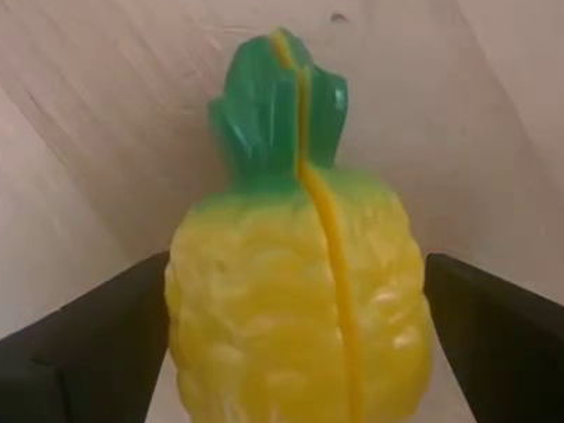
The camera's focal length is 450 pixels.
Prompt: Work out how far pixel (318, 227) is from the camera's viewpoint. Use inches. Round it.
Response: 3 inches or so.

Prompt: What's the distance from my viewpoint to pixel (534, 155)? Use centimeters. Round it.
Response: I'd estimate 11 centimeters.

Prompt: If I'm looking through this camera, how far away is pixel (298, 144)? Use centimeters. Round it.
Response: Depth: 8 centimeters.

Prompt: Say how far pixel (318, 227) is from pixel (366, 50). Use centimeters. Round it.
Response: It comes to 5 centimeters.

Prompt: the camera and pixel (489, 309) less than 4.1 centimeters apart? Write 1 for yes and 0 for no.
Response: 0

